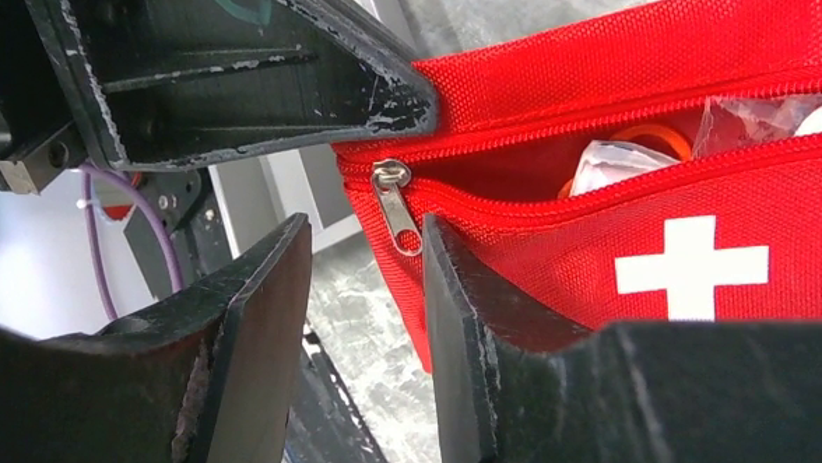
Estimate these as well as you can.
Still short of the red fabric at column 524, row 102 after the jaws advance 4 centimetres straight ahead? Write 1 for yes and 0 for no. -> 0
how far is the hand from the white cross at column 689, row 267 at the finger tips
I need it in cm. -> 8.2 centimetres
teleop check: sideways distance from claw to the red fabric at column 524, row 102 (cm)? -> right by 4.1 centimetres
